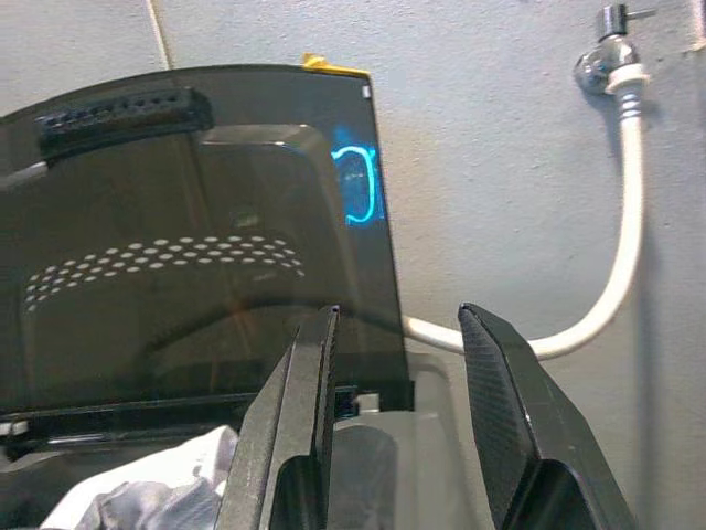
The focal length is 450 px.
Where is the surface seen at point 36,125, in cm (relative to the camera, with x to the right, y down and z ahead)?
(-27.5, -11.8, 38.2)

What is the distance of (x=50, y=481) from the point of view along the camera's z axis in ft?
1.31

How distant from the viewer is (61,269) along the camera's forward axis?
41.6 centimetres

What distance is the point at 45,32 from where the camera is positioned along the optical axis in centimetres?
58.7

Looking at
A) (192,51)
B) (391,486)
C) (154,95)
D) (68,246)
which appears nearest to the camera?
(391,486)

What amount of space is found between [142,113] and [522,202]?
16.09 inches

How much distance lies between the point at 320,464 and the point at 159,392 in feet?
1.33

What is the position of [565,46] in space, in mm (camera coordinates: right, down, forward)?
(235, -237, 487)

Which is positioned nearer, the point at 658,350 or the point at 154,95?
the point at 154,95

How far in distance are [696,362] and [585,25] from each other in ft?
1.36

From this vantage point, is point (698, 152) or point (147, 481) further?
point (698, 152)

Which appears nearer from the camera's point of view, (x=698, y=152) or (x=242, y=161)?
(x=242, y=161)

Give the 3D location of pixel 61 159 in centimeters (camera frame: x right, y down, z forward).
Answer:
(-25.8, -8.9, 38.7)

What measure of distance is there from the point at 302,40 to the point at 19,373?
48.0cm

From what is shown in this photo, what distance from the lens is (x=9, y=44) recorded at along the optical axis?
598mm

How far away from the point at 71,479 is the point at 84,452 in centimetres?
2.4

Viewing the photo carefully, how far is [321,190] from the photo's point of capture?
1.163 feet

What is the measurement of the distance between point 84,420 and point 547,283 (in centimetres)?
51.7

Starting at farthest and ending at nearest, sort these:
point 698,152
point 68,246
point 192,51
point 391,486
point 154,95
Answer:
point 192,51, point 698,152, point 68,246, point 154,95, point 391,486

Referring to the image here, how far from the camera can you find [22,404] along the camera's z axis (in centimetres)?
45.0

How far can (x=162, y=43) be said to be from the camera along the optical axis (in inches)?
22.21

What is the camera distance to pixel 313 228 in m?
0.36

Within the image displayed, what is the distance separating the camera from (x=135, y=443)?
38.9 cm
